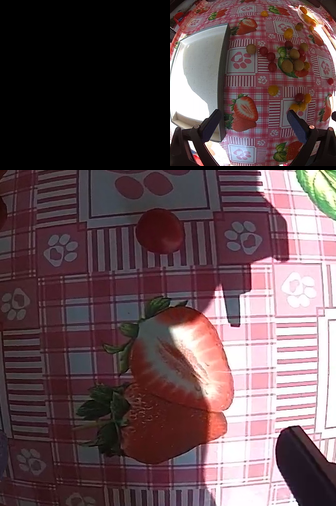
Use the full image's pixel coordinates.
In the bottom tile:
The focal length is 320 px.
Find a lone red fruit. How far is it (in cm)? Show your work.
Position in the image: (160, 230)
Edges: (139, 219), (182, 244)
Size in the image = √((182 − 139)² + (244 − 219)²) = 50 px
Actual size ≈ 2.4 cm
Depth = focal length × actual size ÷ size in the image = 320 × 2.4 ÷ 50 = 15.4 cm
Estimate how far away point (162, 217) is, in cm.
14.6
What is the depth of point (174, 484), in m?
0.168
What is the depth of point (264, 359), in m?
0.160
